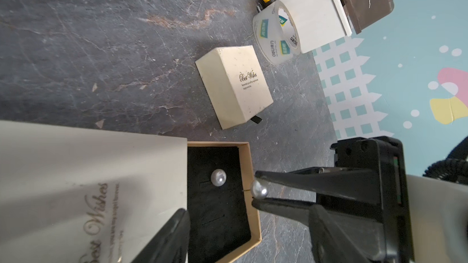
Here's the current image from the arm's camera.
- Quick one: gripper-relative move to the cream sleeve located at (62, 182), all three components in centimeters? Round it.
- Left: 8 centimetres, up: 2 centimetres, back: 0 centimetres.
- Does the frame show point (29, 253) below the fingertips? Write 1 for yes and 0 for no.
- 1.
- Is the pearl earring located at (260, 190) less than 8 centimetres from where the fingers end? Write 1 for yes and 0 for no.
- 1
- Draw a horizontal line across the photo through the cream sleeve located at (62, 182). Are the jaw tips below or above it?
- Below.
